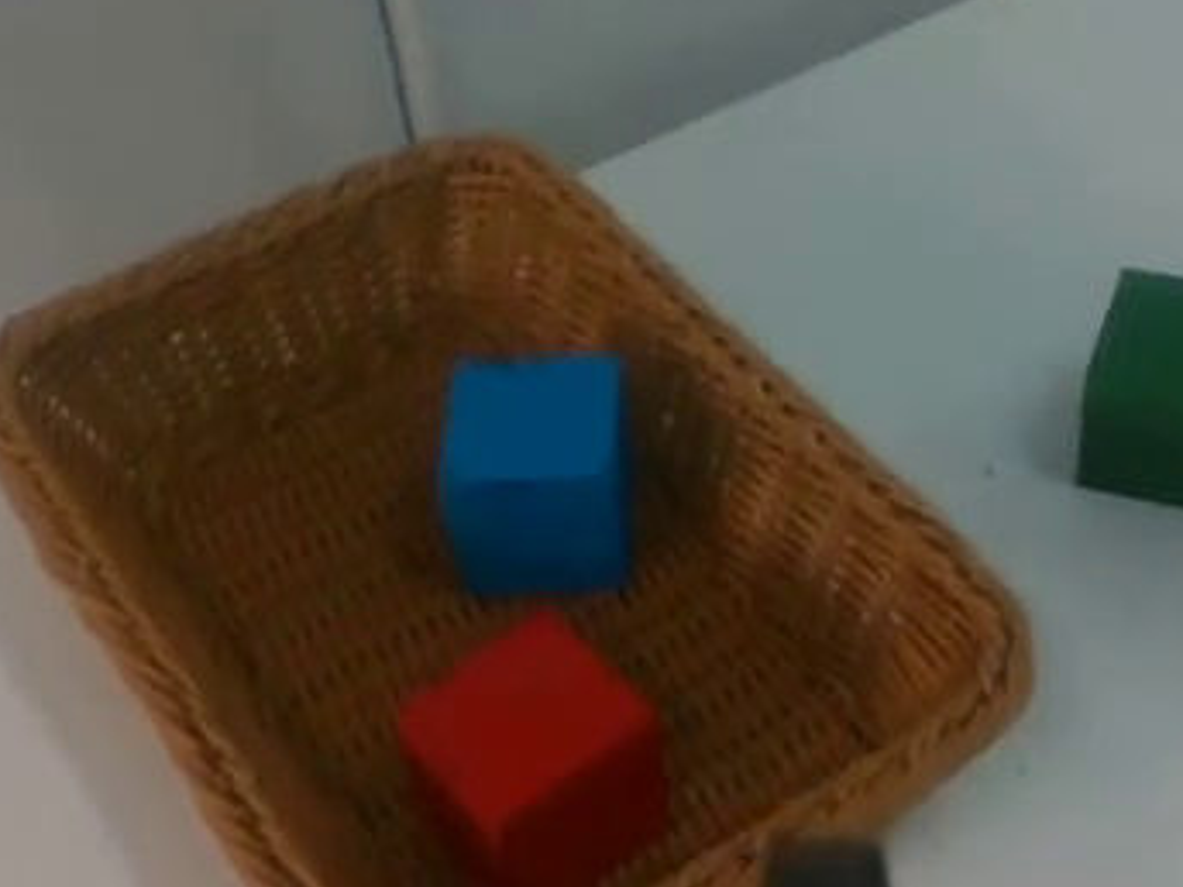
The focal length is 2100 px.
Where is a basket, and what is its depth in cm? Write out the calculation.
Pixel: (118, 568)
Endpoints: (174, 756), (775, 368)
Size in the image = sqrt((775 - 174)**2 + (756 - 368)**2) = 715 px
Actual size ~ 19.7 cm
Distance from the camera = focal length * actual size / size in the image = 2100 * 19.7 / 715 = 57.9 cm
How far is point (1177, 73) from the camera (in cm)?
79.7
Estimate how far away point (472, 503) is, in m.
0.590
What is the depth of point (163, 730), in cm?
52.8
